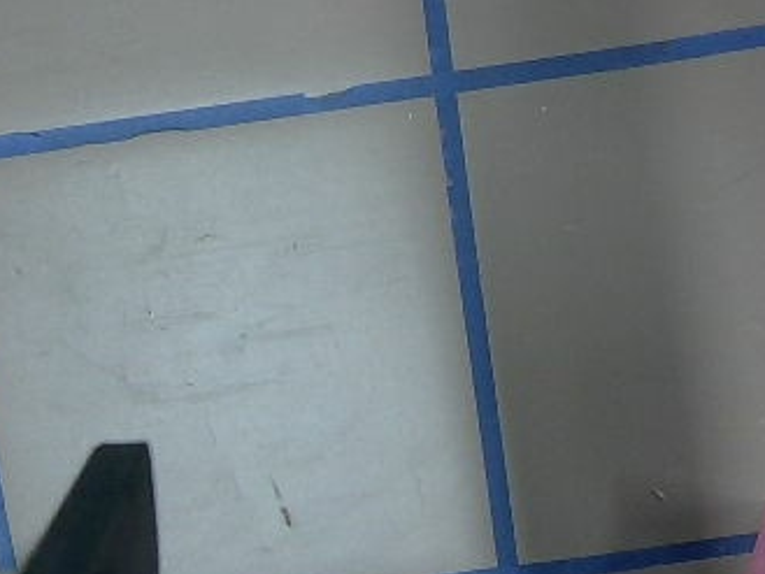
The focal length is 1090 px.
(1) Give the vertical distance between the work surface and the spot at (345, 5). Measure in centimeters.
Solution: 0.0
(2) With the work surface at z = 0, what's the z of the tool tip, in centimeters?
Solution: 34.0
